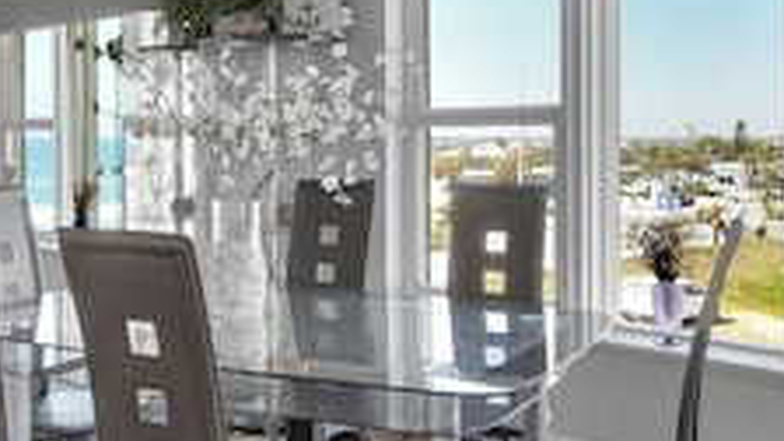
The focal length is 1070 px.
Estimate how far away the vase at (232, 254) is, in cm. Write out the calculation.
Endpoints: (226, 200), (226, 309)
True span ≈ 32.1 cm
Apparent span = 309 - 200 = 109 px
Distance = focal length × true span / apparent span = 1070 × 32.1 / 109 = 315.1 cm
